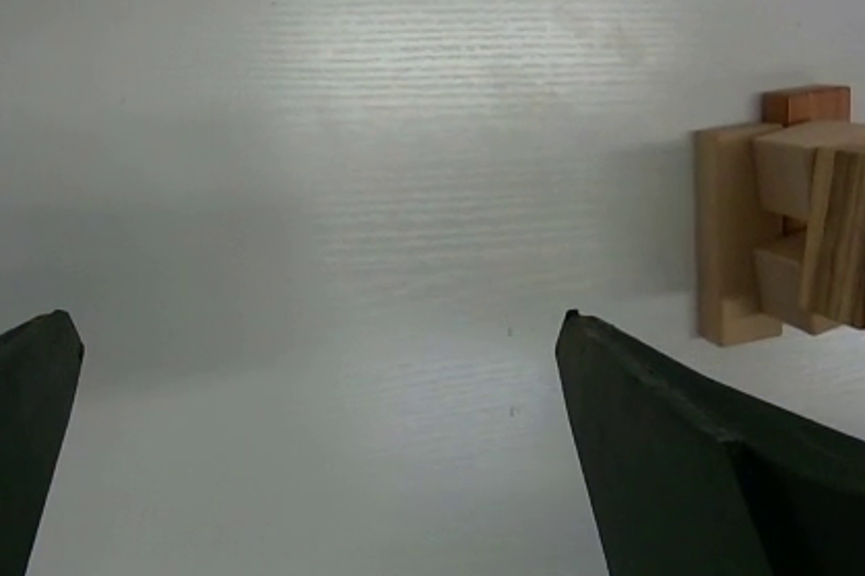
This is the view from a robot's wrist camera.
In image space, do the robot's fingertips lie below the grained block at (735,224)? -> yes
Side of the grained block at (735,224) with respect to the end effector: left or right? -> right
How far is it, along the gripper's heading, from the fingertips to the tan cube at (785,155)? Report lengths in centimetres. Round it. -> 13 centimetres
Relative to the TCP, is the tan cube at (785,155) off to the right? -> yes
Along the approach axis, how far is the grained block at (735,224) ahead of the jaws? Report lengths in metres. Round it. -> 0.13 metres
